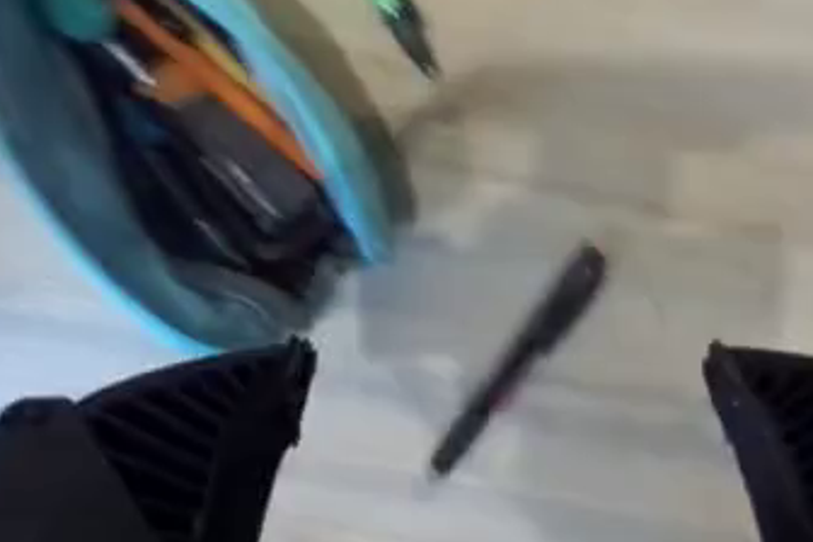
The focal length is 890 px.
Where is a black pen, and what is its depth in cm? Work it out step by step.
Location: (572, 296)
Edges: (439, 477), (600, 253)
Size in pixels = sqrt((600 - 439)^2 + (477 - 253)^2) = 276 px
Physical size ≈ 13.1 cm
Distance from the camera = focal length * physical size / size in pixels = 890 * 13.1 / 276 = 42.2 cm
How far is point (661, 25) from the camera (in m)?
0.396
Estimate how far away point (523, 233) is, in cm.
40.8
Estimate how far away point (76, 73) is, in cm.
34.6
